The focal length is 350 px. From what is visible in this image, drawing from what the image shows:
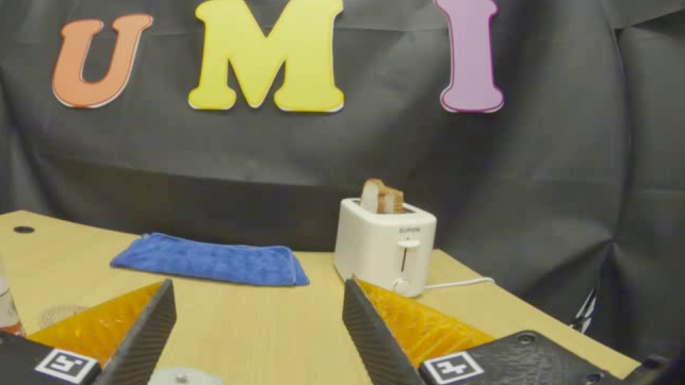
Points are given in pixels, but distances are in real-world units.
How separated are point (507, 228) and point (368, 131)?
16.69 inches

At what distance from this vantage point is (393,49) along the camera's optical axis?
2.183 feet

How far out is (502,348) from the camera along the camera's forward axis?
84 millimetres

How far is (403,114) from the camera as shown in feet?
2.24

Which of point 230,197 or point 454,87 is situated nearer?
point 454,87

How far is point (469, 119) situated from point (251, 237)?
0.56m

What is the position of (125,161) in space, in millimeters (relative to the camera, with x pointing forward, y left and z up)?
(688, 515, 69)

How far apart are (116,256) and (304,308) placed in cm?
37.1

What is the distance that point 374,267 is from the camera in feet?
1.69

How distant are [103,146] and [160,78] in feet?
0.81

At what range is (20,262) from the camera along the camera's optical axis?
40.2 cm

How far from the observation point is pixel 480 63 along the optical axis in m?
0.64

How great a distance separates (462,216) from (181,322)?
613mm

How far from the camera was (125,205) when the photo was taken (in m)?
0.71

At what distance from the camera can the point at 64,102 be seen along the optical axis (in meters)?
0.66

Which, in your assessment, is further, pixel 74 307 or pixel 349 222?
pixel 349 222

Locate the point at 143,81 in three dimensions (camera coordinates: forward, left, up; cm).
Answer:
(67.6, 47.9, 29.8)

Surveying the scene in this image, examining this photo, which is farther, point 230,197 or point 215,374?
point 230,197

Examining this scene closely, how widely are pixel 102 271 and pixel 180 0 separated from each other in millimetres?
766

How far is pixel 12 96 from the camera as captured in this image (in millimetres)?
632

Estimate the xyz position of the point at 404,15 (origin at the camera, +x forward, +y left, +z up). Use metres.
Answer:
(0.657, -0.160, 0.435)

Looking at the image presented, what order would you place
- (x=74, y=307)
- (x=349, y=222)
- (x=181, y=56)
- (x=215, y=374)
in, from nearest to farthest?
(x=215, y=374)
(x=74, y=307)
(x=349, y=222)
(x=181, y=56)

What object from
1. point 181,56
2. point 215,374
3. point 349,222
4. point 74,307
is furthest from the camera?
point 181,56
